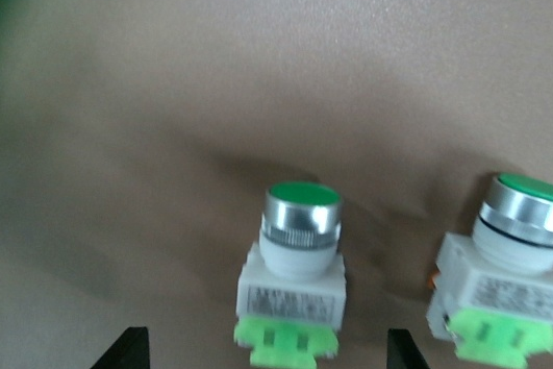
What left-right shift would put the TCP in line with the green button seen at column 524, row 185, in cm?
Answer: Should be 8.6 cm right.
